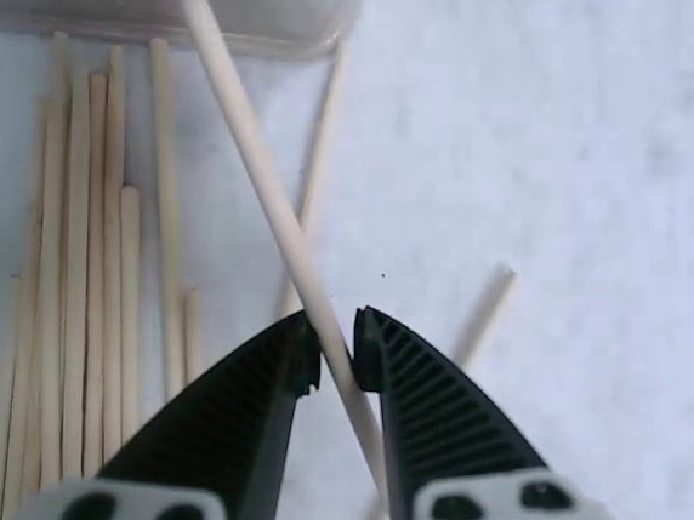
Q1. Which is nearer to the camera, would you say: the surface at (x=177, y=406) or the surface at (x=134, y=132)?
A1. The surface at (x=177, y=406).

Q2. Which one is closer up, the surface at (x=7, y=80) or the surface at (x=483, y=502)?
A2. The surface at (x=483, y=502).

Q3. what is distance of the surface at (x=50, y=1) to the camera
A3. 15.4 cm.

